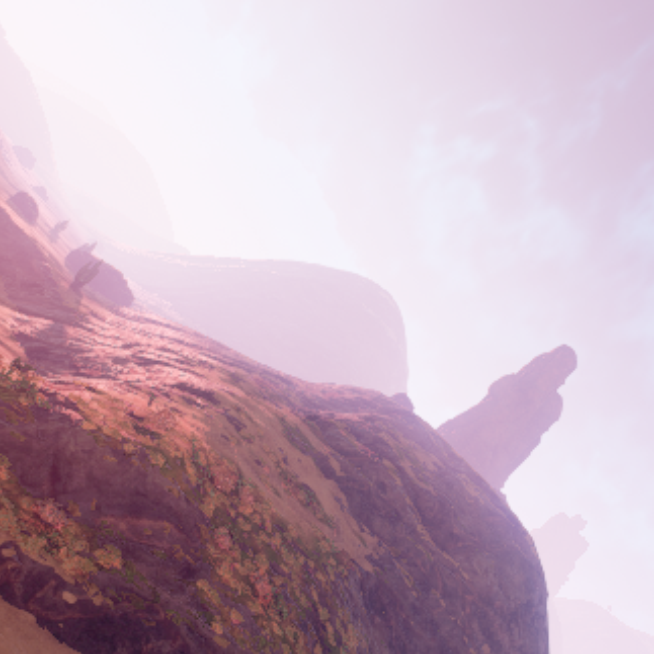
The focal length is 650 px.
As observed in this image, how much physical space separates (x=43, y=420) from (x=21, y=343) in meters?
24.6

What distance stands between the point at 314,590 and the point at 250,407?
16726 millimetres

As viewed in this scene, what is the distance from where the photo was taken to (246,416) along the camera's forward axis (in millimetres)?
43220

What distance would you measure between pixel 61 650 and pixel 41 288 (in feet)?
163

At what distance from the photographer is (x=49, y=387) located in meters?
29.1

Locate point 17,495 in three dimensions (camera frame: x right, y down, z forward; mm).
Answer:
(-10611, 5968, 22629)

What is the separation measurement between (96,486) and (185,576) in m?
4.95

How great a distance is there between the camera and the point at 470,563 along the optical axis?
5514 centimetres

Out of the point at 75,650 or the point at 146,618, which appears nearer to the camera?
the point at 75,650

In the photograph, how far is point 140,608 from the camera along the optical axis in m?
22.7

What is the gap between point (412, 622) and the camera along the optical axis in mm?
43191

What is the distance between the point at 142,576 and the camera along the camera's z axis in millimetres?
23860

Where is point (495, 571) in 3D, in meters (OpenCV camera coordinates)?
(15.53, 22.81, 56.07)

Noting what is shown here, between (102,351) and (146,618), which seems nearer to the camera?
(146,618)

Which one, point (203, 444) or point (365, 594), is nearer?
point (203, 444)

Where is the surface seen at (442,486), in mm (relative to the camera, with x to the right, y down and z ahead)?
(11711, 16455, 63063)

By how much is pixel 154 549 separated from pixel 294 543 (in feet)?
36.1

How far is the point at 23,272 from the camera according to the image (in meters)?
65.8

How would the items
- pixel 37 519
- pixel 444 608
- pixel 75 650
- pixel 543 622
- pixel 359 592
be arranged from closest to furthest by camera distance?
1. pixel 75 650
2. pixel 37 519
3. pixel 359 592
4. pixel 444 608
5. pixel 543 622

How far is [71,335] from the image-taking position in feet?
175

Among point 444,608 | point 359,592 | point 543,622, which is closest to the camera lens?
point 359,592

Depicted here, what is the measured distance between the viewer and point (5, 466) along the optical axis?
76.7ft

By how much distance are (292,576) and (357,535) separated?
1420 cm
